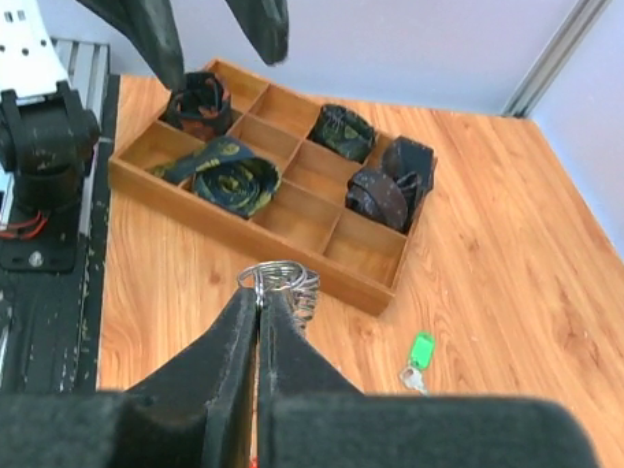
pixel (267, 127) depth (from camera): 69.2cm
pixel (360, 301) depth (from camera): 59.1cm
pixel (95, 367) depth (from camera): 48.0cm
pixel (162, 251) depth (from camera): 57.7cm
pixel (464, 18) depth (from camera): 84.7cm
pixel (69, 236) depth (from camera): 55.0cm
